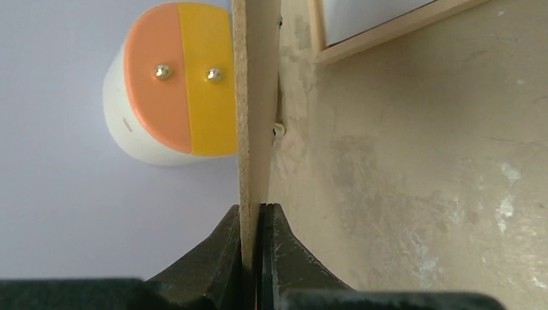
How far is the spot at <136, 193> from me, looking through this camera, in m? 0.638
Is the spot at <401, 152> at a shallower depth than the spot at <340, 236>? Yes.
Compared to the spot at <356, 49>, how much farther from the lens is the spot at <231, 158>, in m? 0.246
Along the viewing direction, how far away is the spot at <89, 237>, in m? 0.589
Report the depth value at the cabinet seen at <172, 81>. (Unit: m) 0.518
